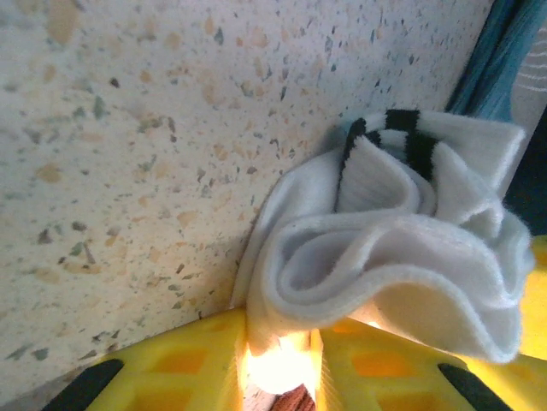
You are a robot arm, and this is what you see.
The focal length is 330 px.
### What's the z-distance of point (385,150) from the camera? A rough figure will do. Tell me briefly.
The z-distance from the camera to point (385,150) is 0.09 m.

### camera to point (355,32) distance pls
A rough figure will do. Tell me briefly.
Point (355,32) appears at a camera distance of 0.09 m.

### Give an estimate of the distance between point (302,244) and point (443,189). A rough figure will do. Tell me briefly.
The estimated distance from point (443,189) to point (302,244) is 0.04 m.

